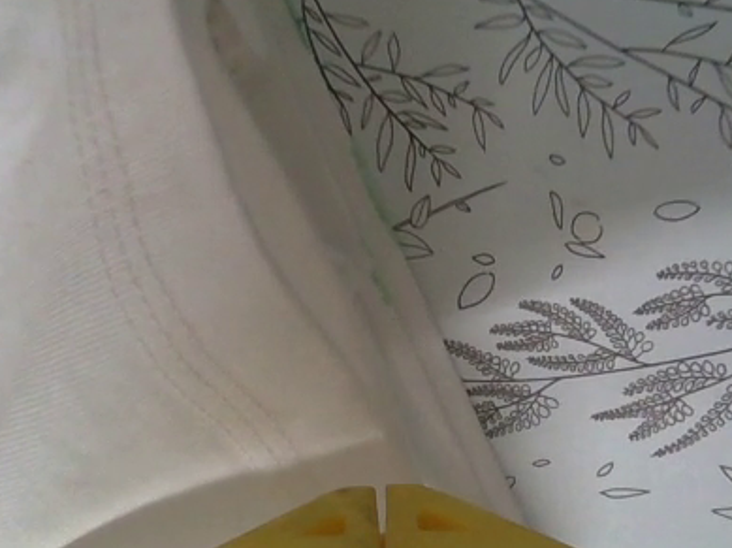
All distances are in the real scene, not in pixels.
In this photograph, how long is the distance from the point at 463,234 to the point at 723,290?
0.05 meters

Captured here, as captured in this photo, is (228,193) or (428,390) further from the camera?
(428,390)

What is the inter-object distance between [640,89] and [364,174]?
0.172 ft

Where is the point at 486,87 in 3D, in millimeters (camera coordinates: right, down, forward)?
(22, -34, 133)

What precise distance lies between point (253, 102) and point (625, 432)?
3.73 inches

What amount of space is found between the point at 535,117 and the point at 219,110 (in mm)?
57

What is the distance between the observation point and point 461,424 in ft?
0.48

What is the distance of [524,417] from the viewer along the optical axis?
14.5cm

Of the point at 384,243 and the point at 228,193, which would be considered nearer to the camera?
the point at 228,193

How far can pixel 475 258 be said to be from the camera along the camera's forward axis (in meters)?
0.14

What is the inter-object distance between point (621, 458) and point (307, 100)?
0.09 metres

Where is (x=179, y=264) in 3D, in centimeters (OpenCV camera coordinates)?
(-3.1, -0.2, 12.4)

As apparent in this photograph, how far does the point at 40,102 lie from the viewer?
12.3 cm

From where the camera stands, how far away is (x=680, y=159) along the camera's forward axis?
0.436ft

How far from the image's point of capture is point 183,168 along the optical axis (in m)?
0.12

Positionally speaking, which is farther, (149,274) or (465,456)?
(465,456)

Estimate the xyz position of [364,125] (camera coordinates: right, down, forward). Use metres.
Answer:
(0.000, -0.028, 0.136)

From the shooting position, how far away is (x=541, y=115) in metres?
0.13

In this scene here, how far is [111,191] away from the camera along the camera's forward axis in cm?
12.3

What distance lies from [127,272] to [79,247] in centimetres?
1.0

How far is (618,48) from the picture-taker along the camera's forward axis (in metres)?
0.13
